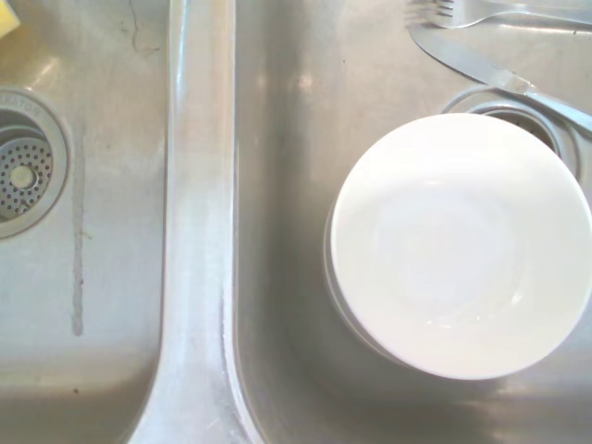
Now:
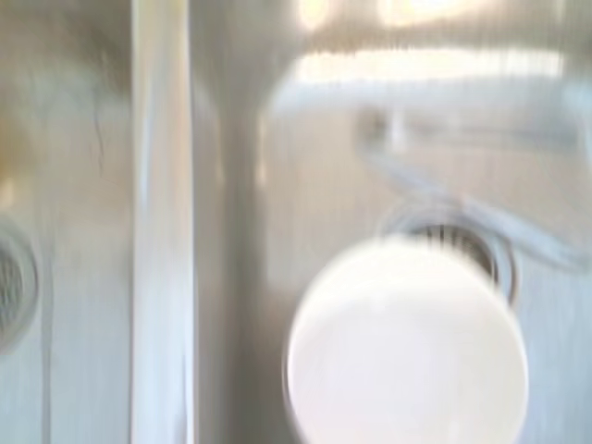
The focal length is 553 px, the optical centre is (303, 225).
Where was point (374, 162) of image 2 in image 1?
[429, 38]
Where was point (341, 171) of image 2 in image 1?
[392, 48]
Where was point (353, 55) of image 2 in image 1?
out of view
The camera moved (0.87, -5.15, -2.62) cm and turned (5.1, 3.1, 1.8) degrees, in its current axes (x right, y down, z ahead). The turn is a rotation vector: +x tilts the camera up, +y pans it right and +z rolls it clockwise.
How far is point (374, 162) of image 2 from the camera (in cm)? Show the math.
Match in image 1: (429, 38)
Lens distortion: small
Without the rotation = (429, 38) rotated by (-5.1, -3.1, -1.8) degrees = (390, 90)
Parallax in y = 90 - 162 = -72 px
Pixels from centre = 90 - 225 = -135 px
Depth = (focal length * move down - pixels from centre * move ahead) / parallax = (553 * (-5.15) - (-135) * (-2.62)) / (-72) = (-2847.95 - 353.7) / (-72) = -3201.65 / (-72) = 44.5 cm
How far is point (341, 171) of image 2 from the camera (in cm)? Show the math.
Match in image 1: (392, 48)
Lens distortion: small
Without the rotation = (392, 48) rotated by (-5.1, -3.1, -1.8) degrees = (355, 100)
Parallax in y = 100 - 171 = -71 px
Pixels from centre = 100 - 225 = -125 px
Depth = (focal length * move down - pixels from centre * move ahead) / parallax = (553 * (-5.15) - (-125) * (-2.62)) / (-71) = (-2847.95 - 327.5) / (-71) = -3175.45 / (-71) = 44.7 cm
